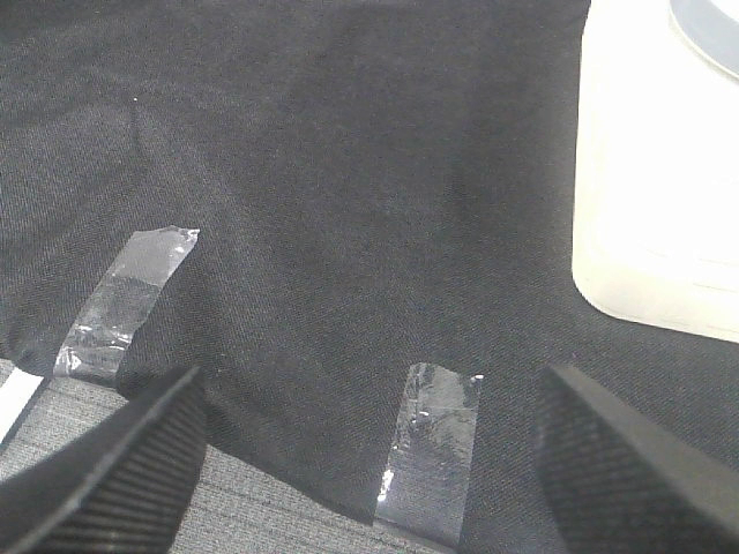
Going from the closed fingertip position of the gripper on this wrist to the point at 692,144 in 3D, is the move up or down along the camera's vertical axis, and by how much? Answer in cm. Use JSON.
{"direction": "up", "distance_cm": 7.7}

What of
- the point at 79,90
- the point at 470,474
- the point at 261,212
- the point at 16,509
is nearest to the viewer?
the point at 16,509

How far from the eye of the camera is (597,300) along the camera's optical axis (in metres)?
0.36

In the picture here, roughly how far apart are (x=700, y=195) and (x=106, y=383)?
326mm

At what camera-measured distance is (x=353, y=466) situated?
0.31 metres

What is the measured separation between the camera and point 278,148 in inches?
17.66

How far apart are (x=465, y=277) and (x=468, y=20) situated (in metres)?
0.29

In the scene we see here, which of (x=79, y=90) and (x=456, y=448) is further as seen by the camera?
(x=79, y=90)

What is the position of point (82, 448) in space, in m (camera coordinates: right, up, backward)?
(-0.042, -0.028, -0.085)

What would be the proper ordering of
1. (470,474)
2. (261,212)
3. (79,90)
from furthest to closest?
1. (79,90)
2. (261,212)
3. (470,474)

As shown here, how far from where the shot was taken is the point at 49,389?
36.3 cm

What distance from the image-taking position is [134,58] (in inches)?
20.07

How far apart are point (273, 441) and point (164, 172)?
0.727 feet

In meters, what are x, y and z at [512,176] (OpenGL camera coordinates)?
(0.106, 0.060, -0.432)

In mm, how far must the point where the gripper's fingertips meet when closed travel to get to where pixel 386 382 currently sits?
223

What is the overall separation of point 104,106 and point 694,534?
501mm

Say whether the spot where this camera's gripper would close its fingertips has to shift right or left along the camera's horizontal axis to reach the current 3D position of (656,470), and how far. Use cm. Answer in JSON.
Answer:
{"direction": "right", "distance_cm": 3.8}

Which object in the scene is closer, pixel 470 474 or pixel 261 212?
pixel 470 474

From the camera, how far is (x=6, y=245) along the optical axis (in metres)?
0.39

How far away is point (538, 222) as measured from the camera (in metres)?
0.41

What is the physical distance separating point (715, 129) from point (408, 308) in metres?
0.20

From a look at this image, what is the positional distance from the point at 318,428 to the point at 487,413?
0.10 meters

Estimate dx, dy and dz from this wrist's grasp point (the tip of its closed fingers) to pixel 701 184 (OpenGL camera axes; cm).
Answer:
(14.2, 6.2, -12.9)

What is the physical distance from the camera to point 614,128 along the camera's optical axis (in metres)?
0.32

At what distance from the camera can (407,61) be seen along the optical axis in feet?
1.68

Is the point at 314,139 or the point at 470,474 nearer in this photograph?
the point at 470,474

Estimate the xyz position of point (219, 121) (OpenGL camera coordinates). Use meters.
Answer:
(-0.120, 0.108, -0.465)
